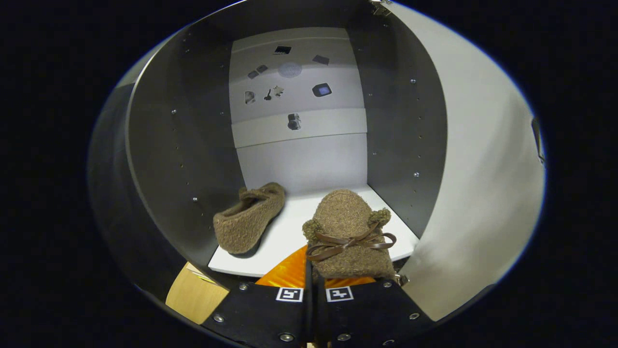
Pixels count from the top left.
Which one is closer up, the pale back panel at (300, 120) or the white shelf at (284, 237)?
That's the white shelf.

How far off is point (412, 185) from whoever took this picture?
Depth: 21.2 cm.

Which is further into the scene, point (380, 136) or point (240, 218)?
Point (380, 136), I'd say.

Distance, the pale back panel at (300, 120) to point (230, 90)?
Approximately 21.4 cm.

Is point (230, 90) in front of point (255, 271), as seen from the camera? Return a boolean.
False

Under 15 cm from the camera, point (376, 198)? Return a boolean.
False

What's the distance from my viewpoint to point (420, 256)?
It's about 16.7 cm away.

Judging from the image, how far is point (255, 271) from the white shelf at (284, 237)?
I get 9.2 cm.

